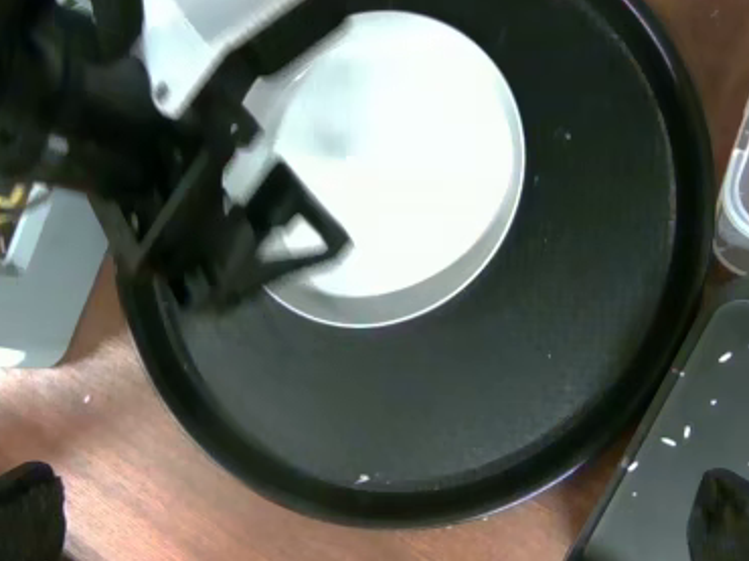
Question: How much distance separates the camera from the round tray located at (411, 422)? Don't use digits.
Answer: Thirty-eight centimetres.

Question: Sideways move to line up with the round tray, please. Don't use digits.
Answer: Two centimetres right.

